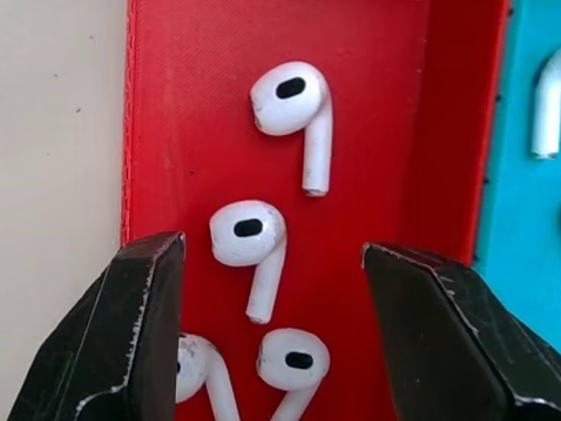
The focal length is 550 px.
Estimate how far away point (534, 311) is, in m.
0.14
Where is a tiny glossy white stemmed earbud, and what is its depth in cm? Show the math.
Location: (293, 357)
Opposite edges: (257, 365), (312, 396)
Size in pixels = √((312 - 257)² + (396 - 365)²) = 63 px
Actual size ≈ 1.6 cm
Distance from the camera = focal length · actual size / size in pixels = 550 · 1.6 / 63 = 14.0 cm
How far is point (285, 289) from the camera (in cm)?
13.4
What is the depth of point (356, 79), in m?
0.13
